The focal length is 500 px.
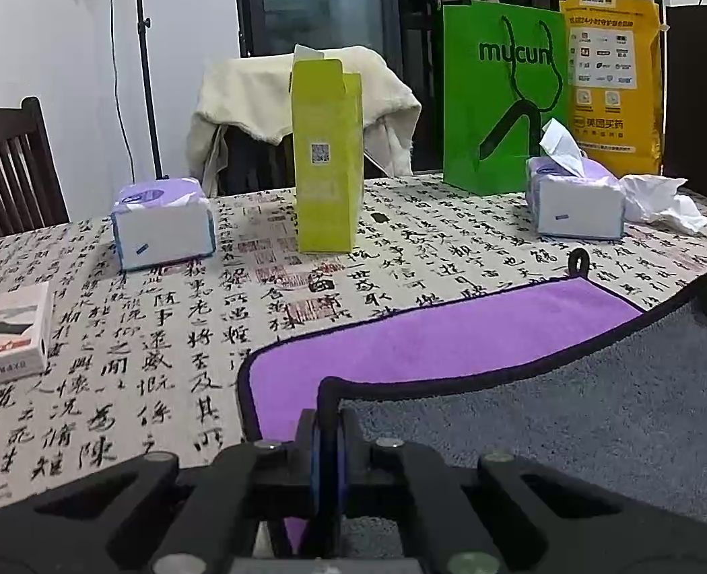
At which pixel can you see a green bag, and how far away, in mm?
(499, 99), 636 mm

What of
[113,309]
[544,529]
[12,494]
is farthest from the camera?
[113,309]

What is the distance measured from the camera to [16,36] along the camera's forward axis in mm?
917

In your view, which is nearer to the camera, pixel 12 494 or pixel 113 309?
pixel 12 494

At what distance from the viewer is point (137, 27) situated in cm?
147.8

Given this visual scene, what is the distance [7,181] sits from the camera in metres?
0.82

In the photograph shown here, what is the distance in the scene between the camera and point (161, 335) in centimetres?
34.5

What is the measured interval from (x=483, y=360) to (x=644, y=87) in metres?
0.62

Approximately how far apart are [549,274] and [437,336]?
0.515 feet

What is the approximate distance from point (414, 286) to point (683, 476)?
10.55 inches

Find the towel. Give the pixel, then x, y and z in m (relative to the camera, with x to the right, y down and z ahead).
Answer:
(439, 338), at (0.055, 0.033, 0.316)

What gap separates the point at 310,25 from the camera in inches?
76.87

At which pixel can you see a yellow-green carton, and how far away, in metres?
(327, 159), 0.447 metres

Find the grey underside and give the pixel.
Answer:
[601, 406]

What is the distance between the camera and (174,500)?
8.1 cm

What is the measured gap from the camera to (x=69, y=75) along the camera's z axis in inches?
51.28

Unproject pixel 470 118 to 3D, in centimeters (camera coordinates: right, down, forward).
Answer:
(16.2, -23.0, 65.1)

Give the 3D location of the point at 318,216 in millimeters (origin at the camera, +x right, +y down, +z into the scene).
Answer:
(-33, -67, 470)

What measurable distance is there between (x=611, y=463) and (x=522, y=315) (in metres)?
0.17

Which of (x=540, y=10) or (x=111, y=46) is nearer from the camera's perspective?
(x=540, y=10)

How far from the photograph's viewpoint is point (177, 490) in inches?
3.22
